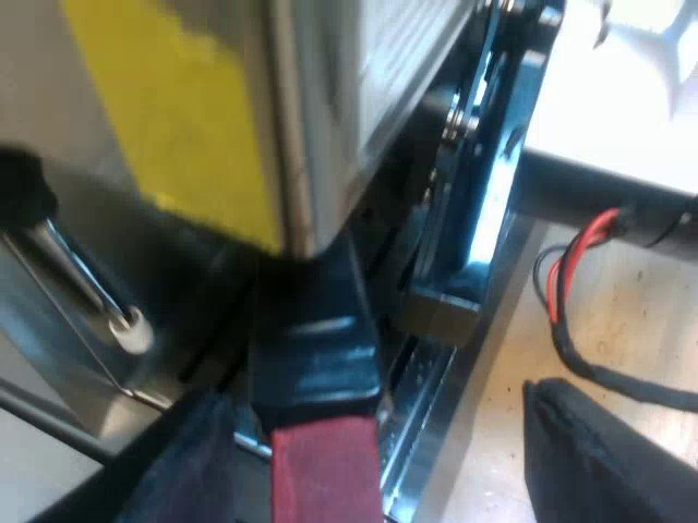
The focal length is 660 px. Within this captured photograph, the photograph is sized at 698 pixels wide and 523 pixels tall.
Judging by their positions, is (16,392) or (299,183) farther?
(16,392)

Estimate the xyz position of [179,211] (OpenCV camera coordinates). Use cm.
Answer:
(-2.7, -1.0, 10.2)

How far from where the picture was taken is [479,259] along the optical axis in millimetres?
168

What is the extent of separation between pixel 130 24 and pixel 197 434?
0.185 feet

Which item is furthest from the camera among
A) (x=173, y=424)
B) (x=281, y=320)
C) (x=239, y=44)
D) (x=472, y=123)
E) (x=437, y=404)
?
(x=437, y=404)

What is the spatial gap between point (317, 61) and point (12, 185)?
124 mm

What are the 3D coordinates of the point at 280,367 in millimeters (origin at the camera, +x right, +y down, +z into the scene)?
(-14, 16, 118)

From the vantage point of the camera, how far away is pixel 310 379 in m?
0.115

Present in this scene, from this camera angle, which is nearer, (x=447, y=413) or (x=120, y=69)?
(x=120, y=69)

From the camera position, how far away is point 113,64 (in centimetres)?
8.3

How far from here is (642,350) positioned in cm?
34.5

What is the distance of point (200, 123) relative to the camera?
8.3 cm

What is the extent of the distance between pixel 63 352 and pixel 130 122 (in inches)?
6.66

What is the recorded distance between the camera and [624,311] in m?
0.358

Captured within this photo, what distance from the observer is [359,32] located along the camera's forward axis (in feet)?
0.264

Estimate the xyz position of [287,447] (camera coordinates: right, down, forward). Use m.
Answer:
(-0.012, 0.029, 0.114)

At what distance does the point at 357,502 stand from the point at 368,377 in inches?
0.81

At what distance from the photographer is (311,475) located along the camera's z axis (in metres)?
0.112

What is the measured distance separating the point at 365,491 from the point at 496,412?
0.744 ft

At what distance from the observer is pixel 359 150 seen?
9.6 centimetres

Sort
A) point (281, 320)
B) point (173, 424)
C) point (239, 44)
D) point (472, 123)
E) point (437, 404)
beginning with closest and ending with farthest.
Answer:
point (239, 44), point (173, 424), point (281, 320), point (472, 123), point (437, 404)

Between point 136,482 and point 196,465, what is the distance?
14 mm

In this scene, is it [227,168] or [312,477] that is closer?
[227,168]
